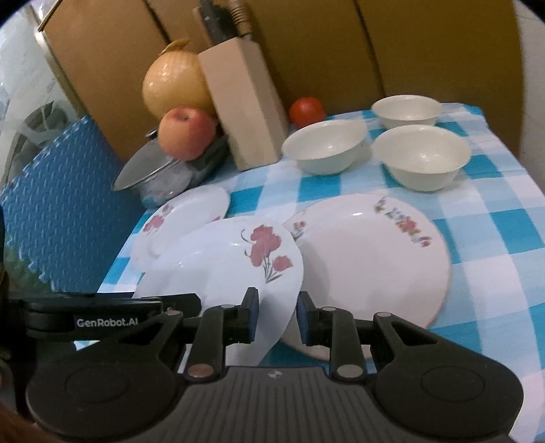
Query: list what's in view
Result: White bowls, white plates with a floral print, a knife block, a metal pot, some round fruit or vegetables, a blue and white checked cloth, and a black gripper.
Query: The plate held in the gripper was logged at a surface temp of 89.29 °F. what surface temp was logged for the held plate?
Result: 89.29 °F
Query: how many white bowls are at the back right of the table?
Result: four
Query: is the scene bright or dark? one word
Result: Bright
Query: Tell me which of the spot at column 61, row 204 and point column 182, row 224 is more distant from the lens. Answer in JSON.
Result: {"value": "spot at column 61, row 204"}
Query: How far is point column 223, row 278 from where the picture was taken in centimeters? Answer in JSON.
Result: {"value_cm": 18.7}
